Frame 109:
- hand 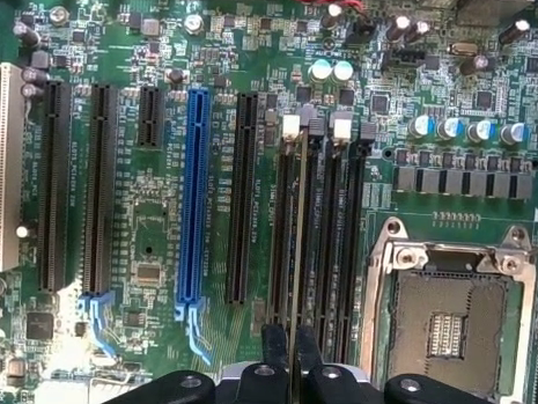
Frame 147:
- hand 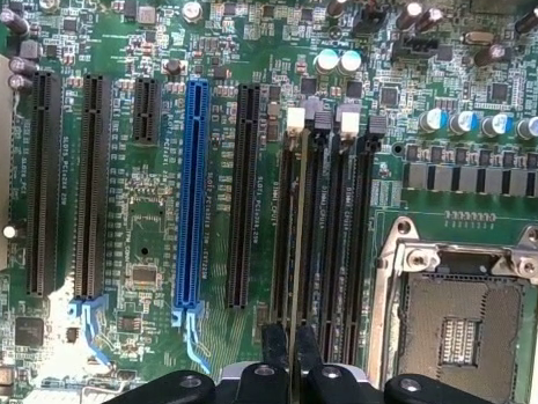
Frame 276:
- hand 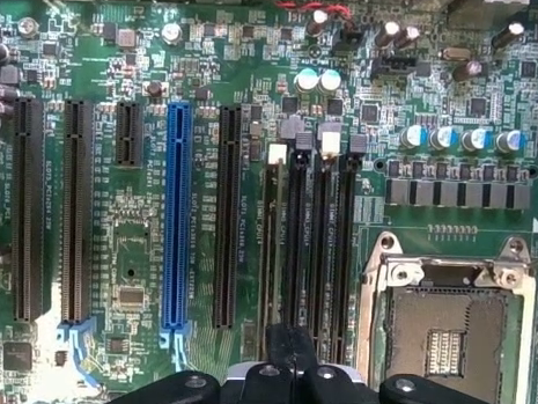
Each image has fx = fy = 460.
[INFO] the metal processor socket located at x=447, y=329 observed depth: 7.7 inches.
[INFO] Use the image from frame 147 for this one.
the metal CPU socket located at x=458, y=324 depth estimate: 7.6 inches.
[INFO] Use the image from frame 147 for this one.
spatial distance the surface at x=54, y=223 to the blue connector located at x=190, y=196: 2.2 inches.
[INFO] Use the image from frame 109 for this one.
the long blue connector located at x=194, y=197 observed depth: 7.5 inches.
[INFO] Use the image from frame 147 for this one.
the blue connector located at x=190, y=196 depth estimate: 7.1 inches.
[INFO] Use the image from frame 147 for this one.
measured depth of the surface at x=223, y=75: 7.3 inches.
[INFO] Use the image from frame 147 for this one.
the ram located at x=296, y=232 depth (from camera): 7.3 inches.
